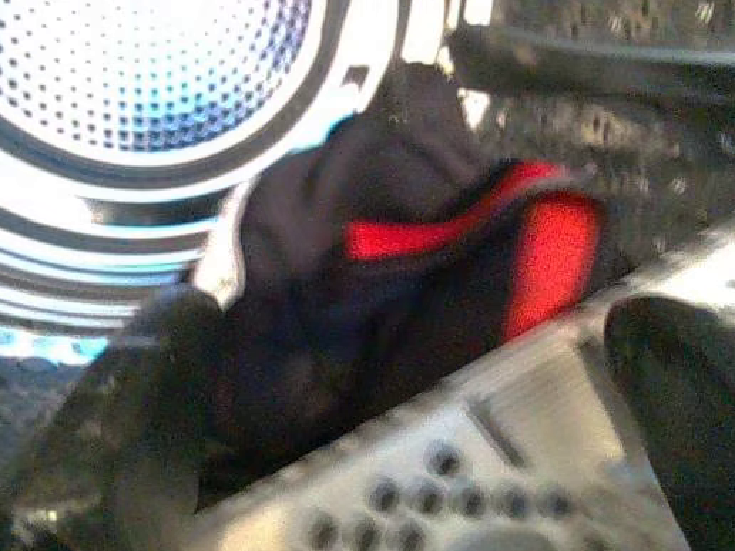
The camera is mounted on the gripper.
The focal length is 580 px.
i need the depth for point (549, 446)
Round it.
~10 cm
Straight-line distance, point (560, 376) to point (230, 118)? Round it.
~48 cm
depth check: point (560, 376) beyond point (116, 69)?
No
How far away from the viewer does point (90, 322) sit? Round it.
~42 cm
camera to point (36, 373) distance pls
Round it.
~38 cm
How far back from the lens is point (230, 118)? Round it.
~53 cm
Measure point (90, 322) to point (215, 6), straight line. Round it.
~29 cm
